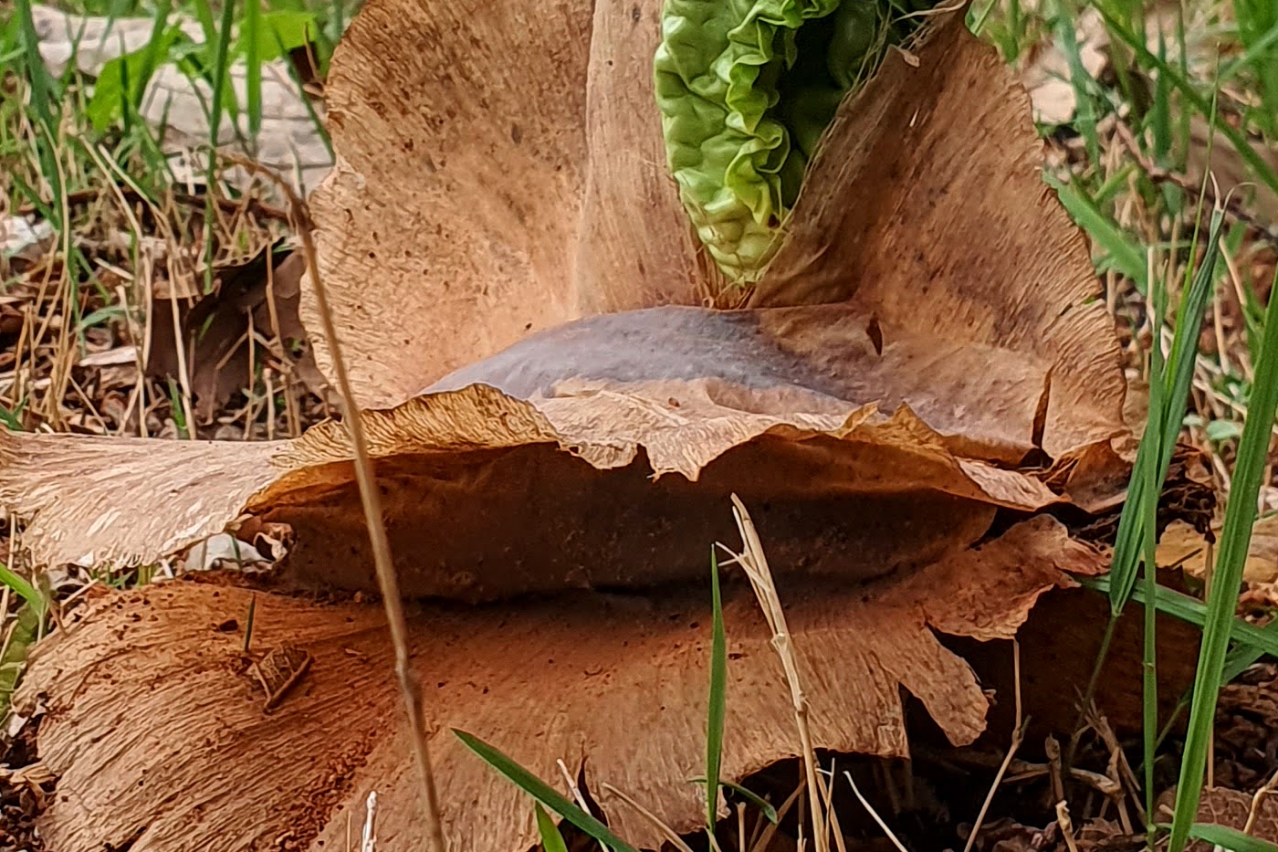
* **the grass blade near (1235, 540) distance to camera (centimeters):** 25
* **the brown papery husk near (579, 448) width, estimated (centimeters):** 8
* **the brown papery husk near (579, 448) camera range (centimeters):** 25
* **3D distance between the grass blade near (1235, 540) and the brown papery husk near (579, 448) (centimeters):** 4
